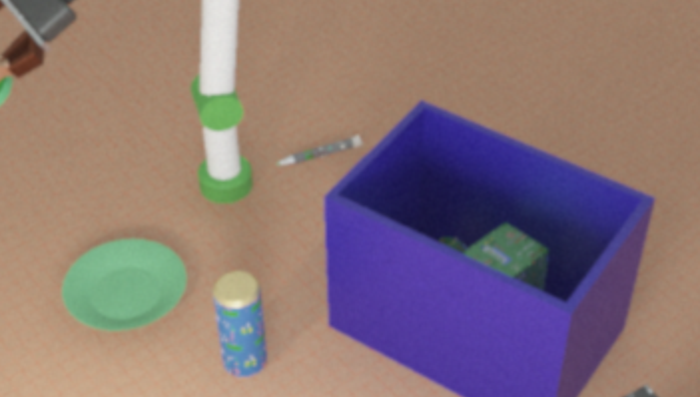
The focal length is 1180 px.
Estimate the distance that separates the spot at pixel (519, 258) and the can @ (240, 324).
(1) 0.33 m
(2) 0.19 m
(1) 0.33 m
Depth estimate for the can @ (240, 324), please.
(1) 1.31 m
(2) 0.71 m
(1) 1.31 m
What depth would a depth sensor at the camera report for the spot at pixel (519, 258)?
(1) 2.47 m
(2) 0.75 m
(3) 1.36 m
(3) 1.36 m
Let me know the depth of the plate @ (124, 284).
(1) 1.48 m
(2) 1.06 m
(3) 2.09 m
(1) 1.48 m
